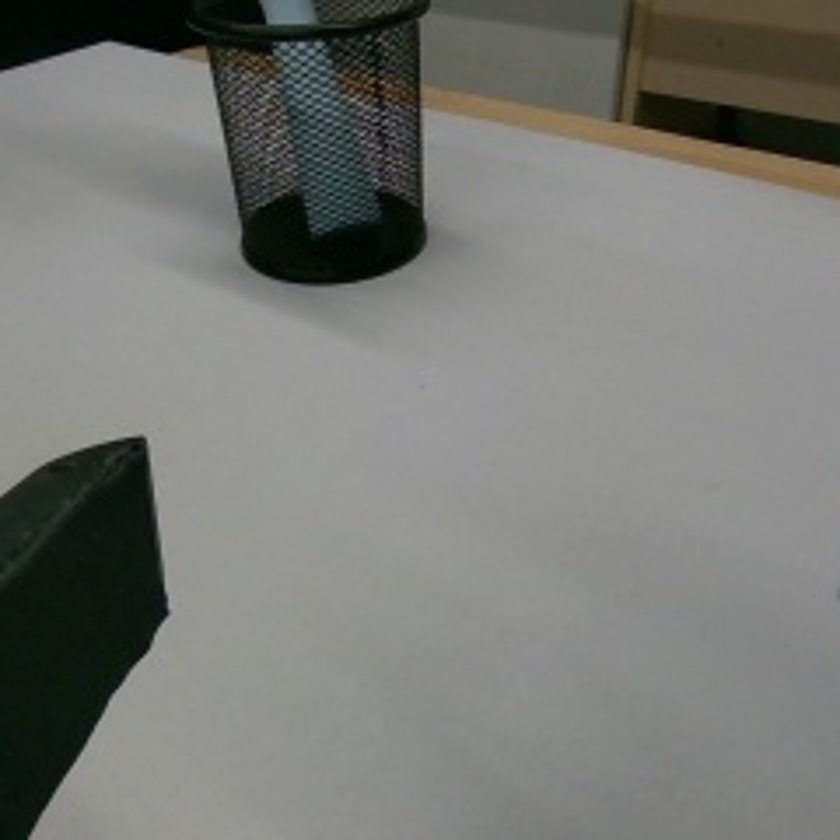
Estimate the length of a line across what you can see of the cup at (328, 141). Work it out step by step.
True size ≈ 7.7 cm
Endpoints: (225, 141), (421, 141)
Apparent size = 421 - 225 = 196 px
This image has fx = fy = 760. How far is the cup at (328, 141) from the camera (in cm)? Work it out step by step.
Distance = focal length * true size / apparent size = 760 * 7.7 / 196 = 29.9 cm
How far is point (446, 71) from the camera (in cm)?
161.1
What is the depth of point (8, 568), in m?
0.064
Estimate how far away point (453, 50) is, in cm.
157.2
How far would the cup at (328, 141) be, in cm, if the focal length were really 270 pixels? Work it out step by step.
Distance = focal length * true size / apparent size = 270 * 7.7 / 196 = 10.6 cm
